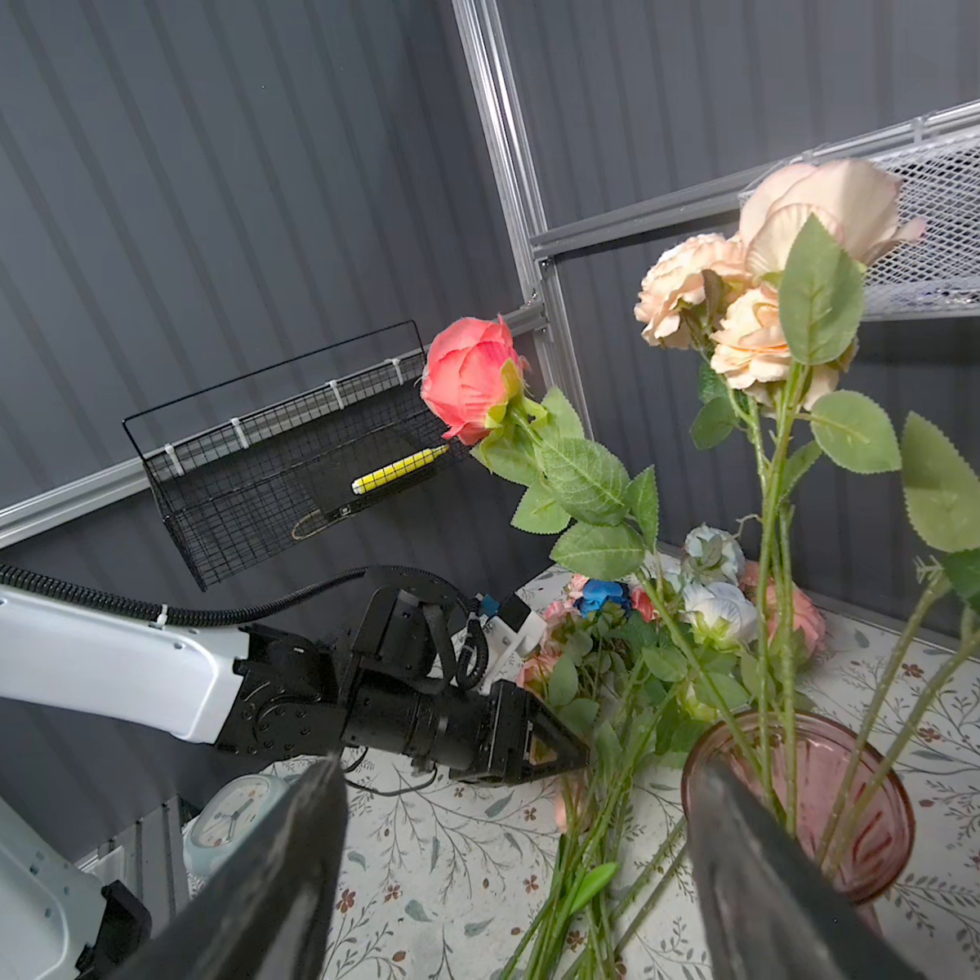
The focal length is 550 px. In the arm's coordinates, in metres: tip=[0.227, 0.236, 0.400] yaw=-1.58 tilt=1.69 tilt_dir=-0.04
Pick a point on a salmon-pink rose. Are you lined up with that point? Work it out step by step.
Salmon-pink rose: pixel (468, 385)
Going straight down, the gripper lands: below the picture
Error right in the picture ≈ -0.019 m
Error up in the picture ≈ 0.248 m
Picture right, in the arm's axes = (cos(yaw), sin(yaw)) = (cos(-1.58), sin(-1.58)) = (-0.009, -1.000)
Picture up, in the arm's axes = (-sin(yaw), cos(yaw)) = (1.000, -0.009)
Move = error right · picture right + error up · picture up = -0.019 · (-0.009, -1.000) + 0.248 · (1.000, -0.009) = (0.248, 0.017) m
Target = tip + move = (0.227, 0.236) + (0.248, 0.017) = (0.475, 0.253) m
Distance to move = √(0.248² + 0.017²) = 0.249 m
Lined up (within 0.02 m)? 0.249 ≥ 0.02, so no
